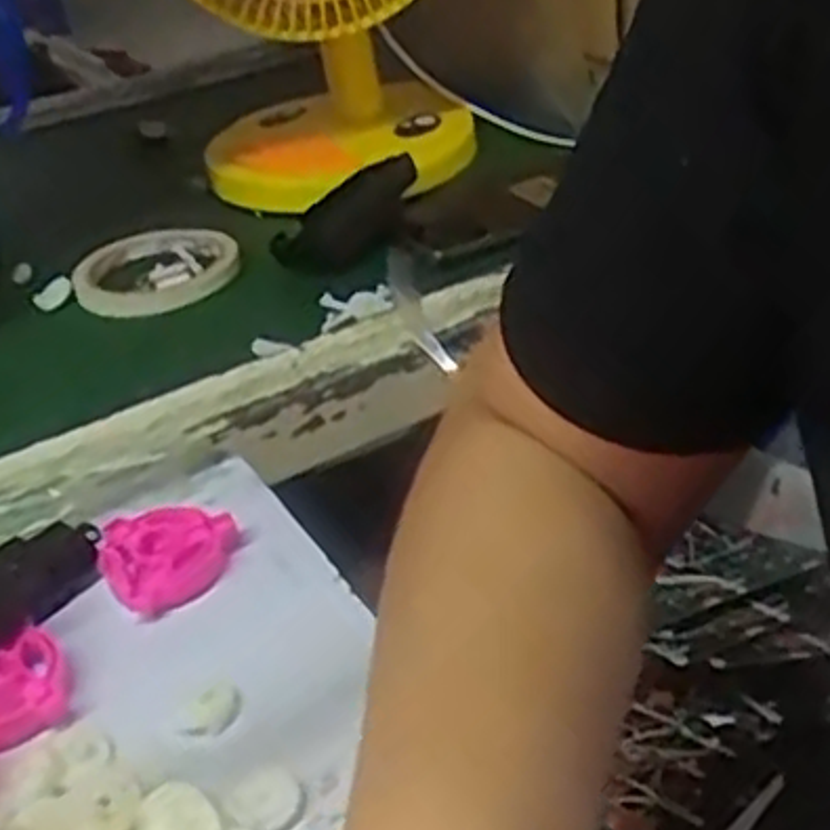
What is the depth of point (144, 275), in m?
0.739
